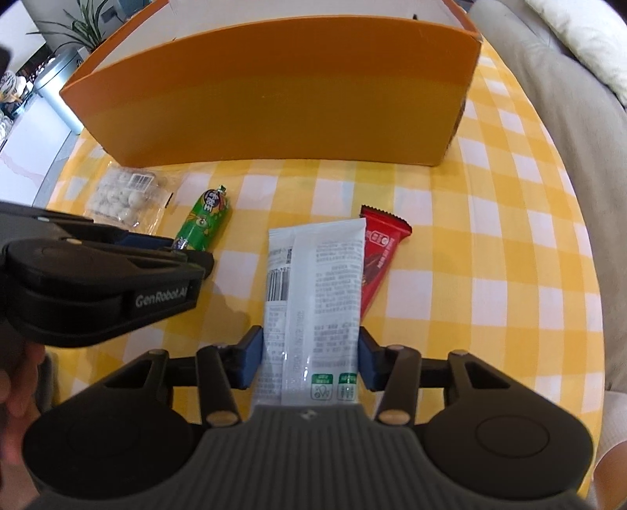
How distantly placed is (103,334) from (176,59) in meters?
0.157

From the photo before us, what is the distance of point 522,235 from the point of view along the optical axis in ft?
0.574

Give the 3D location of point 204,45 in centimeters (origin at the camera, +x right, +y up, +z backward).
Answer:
(-5.8, 12.1, -12.1)

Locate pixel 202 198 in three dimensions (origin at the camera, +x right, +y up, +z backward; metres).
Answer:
(-0.074, 0.045, -0.189)

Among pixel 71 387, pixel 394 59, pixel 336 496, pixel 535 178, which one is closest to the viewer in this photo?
pixel 336 496

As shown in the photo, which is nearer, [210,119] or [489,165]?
[210,119]

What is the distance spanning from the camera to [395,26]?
104mm

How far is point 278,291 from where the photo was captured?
14.7 cm

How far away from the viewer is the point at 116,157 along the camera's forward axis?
221 millimetres

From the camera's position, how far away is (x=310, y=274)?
0.145m

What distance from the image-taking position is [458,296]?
166mm

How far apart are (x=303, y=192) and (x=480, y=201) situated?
13.3cm

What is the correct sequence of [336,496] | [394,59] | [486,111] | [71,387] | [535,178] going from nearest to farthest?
[336,496]
[394,59]
[71,387]
[535,178]
[486,111]

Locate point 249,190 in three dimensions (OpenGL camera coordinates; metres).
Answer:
(-0.045, 0.055, -0.210)

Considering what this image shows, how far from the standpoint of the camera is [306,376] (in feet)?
0.410

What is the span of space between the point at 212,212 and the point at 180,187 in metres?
0.059

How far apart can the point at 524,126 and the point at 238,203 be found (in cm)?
28.7

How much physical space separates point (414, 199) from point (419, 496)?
18.9cm

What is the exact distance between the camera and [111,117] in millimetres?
170

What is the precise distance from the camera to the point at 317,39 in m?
0.118

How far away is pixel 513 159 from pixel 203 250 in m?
0.263

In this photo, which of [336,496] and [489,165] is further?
[489,165]

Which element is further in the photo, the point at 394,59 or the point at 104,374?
the point at 104,374
